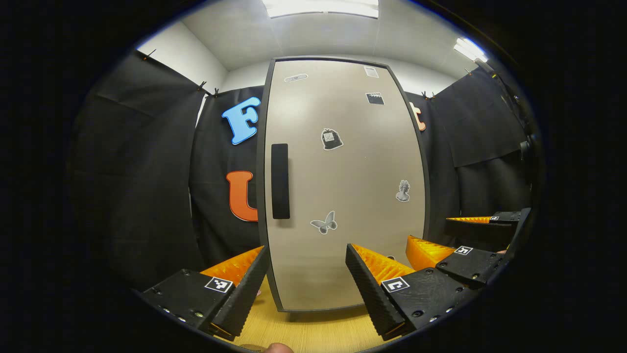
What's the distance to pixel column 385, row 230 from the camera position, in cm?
~29 centimeters
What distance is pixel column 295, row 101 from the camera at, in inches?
~13 inches
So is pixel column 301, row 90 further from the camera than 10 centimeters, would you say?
yes
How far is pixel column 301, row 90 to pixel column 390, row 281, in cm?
~42 centimeters
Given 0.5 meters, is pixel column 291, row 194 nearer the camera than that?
yes
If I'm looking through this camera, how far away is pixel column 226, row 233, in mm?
~747 millimeters
